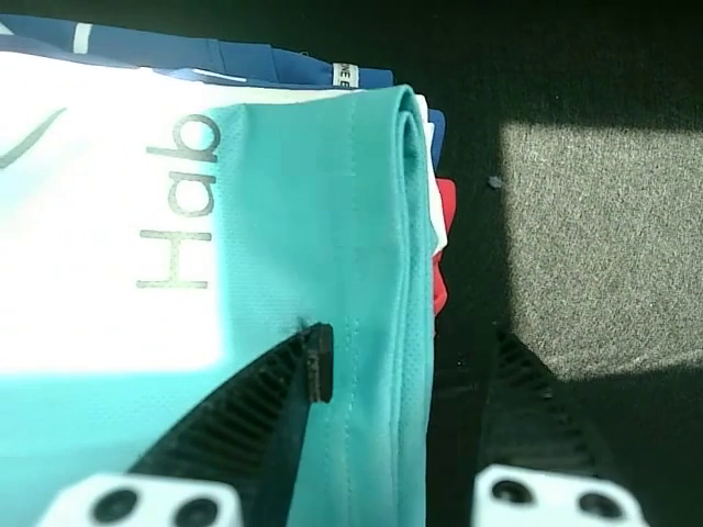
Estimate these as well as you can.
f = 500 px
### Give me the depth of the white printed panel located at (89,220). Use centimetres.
Depth: 13.0 centimetres.

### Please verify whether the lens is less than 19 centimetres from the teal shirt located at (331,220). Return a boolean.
true

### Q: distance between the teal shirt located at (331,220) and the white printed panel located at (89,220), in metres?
0.063 metres or so.

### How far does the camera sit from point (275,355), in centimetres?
It's about 11.7 centimetres away.

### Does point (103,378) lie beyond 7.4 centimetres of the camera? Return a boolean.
true

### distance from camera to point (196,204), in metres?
About 0.141 metres from the camera.

